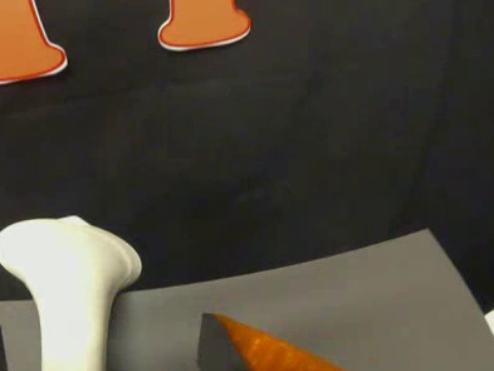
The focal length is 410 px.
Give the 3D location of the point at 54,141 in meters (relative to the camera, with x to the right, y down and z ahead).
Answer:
(-0.369, -0.097, 0.716)

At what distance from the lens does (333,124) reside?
2.819 ft

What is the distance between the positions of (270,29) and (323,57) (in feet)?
0.42

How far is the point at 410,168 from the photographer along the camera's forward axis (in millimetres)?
990

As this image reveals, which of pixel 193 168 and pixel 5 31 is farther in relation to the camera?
pixel 193 168

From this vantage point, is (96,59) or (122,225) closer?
(96,59)

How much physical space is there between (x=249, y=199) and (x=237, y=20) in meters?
0.45

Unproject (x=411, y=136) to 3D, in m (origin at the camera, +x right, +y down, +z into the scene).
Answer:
(0.419, -0.121, 0.931)

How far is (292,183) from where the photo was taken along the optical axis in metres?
0.93

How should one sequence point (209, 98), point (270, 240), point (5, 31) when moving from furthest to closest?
1. point (270, 240)
2. point (209, 98)
3. point (5, 31)

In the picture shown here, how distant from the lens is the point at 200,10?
62.9 cm

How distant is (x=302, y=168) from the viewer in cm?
91.2

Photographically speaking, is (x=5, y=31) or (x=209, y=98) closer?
(x=5, y=31)

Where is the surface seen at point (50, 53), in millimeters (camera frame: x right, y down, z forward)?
(-323, -261, 596)

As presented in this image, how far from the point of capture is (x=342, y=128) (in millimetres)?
871

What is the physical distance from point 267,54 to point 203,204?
0.40m

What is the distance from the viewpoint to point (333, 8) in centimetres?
68.8

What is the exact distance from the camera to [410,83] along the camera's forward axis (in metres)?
0.84

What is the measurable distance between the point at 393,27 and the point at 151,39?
1.648ft

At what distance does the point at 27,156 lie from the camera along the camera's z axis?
72.1 cm

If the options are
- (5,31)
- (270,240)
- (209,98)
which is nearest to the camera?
(5,31)

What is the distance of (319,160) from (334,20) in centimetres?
34.8

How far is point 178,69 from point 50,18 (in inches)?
9.73
